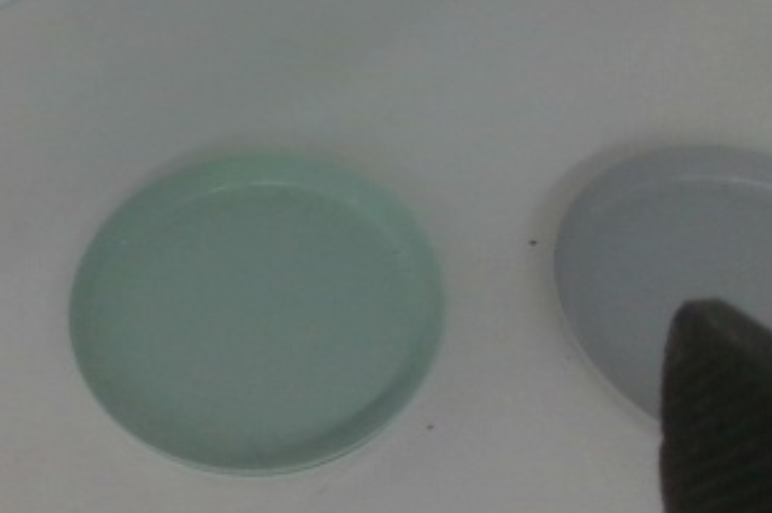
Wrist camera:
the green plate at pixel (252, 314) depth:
59cm
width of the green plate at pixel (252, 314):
19cm
